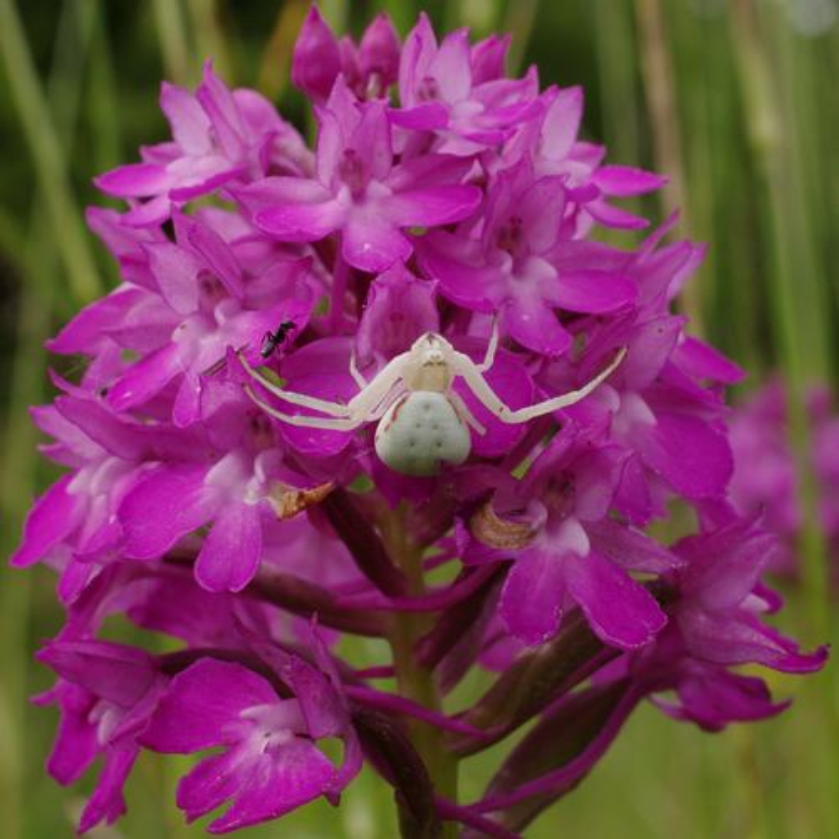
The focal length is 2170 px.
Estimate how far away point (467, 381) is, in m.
0.122
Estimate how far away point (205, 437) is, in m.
0.128
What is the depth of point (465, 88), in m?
0.138
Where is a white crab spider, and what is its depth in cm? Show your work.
Location: (420, 403)
Edge pixels: (265, 410), (621, 359)
Apparent size = sqrt((621 - 265)^2 + (410 - 359)^2) = 360 px
True size: about 2.0 cm
Distance = focal length * true size / apparent size = 2170 * 2.0 / 360 = 12.1 cm
